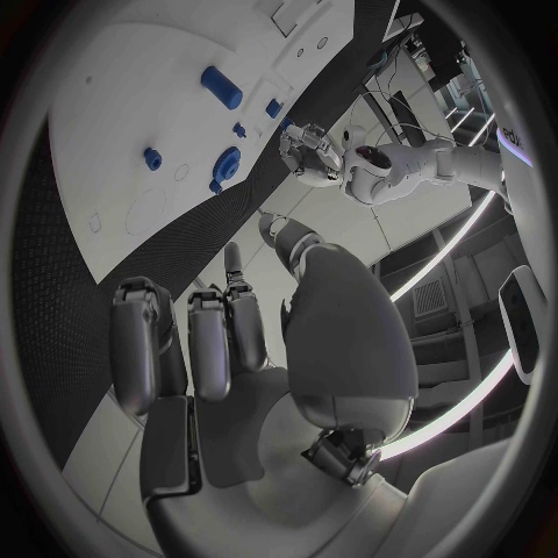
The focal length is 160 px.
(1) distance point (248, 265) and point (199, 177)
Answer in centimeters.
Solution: Approximately 132.7 centimetres.
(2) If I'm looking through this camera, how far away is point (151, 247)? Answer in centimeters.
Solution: That's 22.6 centimetres.
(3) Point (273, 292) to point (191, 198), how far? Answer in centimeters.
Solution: 132.2 centimetres
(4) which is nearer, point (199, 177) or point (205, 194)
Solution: Point (199, 177) is in front.
